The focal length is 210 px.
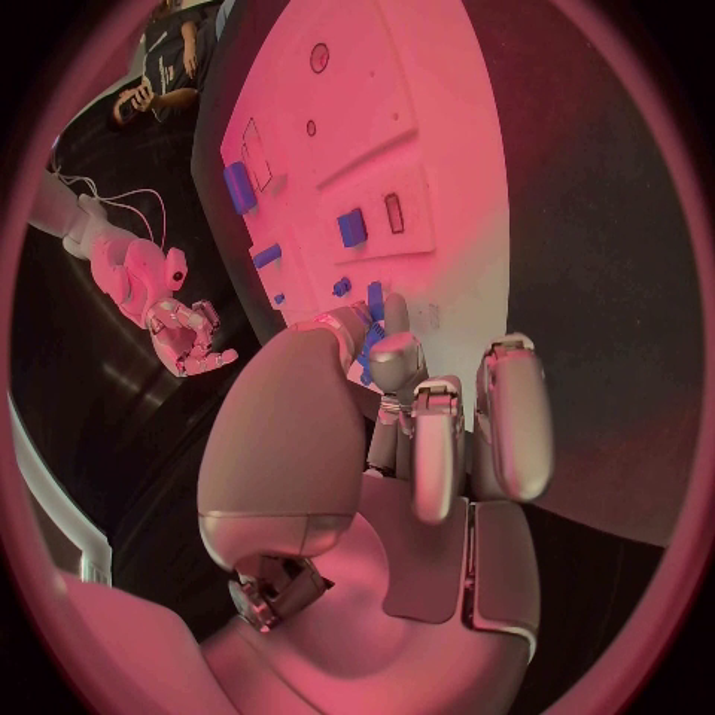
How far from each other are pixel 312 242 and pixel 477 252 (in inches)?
7.07

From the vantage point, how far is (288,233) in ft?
0.76

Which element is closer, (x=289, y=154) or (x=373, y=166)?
(x=373, y=166)

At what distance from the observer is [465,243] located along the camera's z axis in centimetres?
12.0

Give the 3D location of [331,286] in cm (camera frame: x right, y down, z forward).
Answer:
(-3.7, -7.1, 24.3)

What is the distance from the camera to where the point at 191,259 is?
79.2 centimetres

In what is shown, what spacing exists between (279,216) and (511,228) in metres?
0.26

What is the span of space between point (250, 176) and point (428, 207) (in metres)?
0.24

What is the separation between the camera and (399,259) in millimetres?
162

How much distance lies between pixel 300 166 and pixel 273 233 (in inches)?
3.90

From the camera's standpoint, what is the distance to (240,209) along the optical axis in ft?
0.76

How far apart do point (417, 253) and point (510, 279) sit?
0.07 metres

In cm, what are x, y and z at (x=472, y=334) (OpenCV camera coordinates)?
(9.2, -1.6, 15.1)

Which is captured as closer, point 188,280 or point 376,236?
point 376,236

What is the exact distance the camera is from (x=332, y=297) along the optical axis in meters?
0.25

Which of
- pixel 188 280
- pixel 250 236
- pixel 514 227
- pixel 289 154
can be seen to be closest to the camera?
pixel 514 227

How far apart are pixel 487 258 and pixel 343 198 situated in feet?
0.40

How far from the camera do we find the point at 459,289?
141 mm

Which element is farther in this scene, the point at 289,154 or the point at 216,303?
the point at 216,303

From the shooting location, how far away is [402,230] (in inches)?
5.42

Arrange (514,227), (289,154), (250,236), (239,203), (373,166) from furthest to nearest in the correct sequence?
(250,236) → (239,203) → (289,154) → (373,166) → (514,227)

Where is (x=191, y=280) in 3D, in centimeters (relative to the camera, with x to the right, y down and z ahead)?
(-91.5, -33.8, 83.2)

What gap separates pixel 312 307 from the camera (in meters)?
0.28
